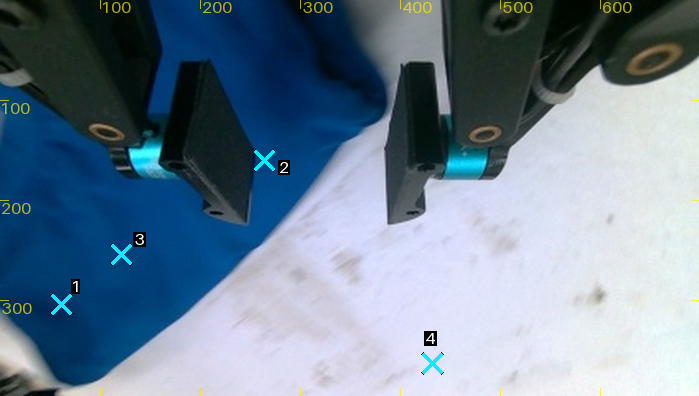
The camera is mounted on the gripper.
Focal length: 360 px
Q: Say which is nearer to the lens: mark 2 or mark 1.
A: mark 2
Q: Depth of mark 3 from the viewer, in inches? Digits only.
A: 7.9
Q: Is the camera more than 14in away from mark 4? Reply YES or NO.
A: NO
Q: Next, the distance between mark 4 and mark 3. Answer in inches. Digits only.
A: 7.6
